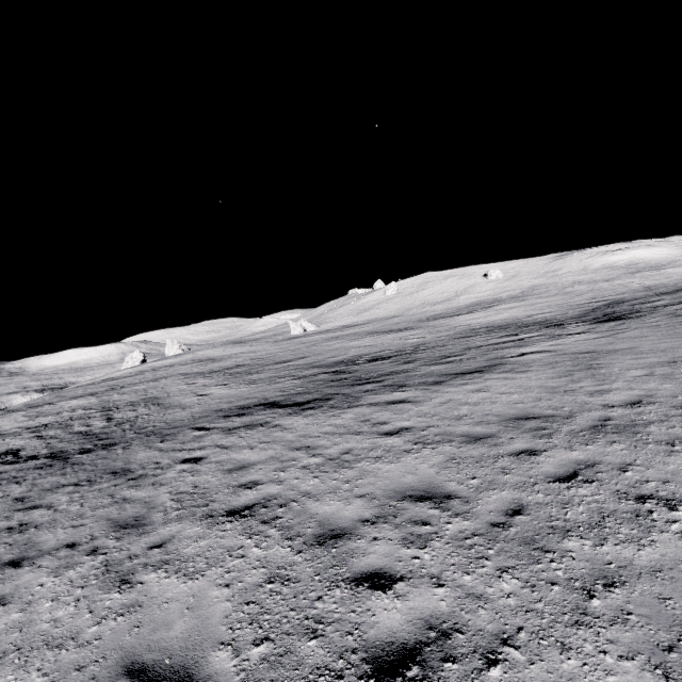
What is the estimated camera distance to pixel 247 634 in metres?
3.80

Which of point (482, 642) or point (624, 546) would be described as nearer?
point (482, 642)

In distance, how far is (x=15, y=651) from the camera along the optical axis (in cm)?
414

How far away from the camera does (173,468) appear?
9.43 meters

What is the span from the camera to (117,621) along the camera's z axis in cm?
433

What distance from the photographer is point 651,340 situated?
1370 centimetres

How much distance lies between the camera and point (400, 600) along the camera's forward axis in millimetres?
3877

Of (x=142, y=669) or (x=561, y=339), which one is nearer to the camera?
(x=142, y=669)

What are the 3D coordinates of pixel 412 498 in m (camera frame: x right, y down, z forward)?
(1.24, 2.70, 5.86)

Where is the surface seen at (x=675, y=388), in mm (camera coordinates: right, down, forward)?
(8274, 1174, 8445)

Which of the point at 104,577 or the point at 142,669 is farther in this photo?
the point at 104,577

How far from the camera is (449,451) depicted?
737 cm

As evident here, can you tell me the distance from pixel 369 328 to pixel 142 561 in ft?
154

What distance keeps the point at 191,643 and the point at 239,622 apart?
1.73 feet

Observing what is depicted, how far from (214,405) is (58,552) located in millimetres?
11212

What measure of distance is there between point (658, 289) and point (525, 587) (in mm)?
41756

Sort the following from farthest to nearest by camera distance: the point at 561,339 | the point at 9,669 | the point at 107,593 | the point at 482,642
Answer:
the point at 561,339 → the point at 107,593 → the point at 9,669 → the point at 482,642

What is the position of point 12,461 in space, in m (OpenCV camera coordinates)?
(-12.67, 4.66, 13.14)

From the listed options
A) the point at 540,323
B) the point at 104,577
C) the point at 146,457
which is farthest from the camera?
the point at 540,323

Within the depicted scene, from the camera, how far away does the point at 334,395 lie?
1455 cm

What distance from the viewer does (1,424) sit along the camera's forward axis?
23.3 m

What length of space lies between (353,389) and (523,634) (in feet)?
39.1

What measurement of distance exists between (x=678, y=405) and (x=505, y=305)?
132ft
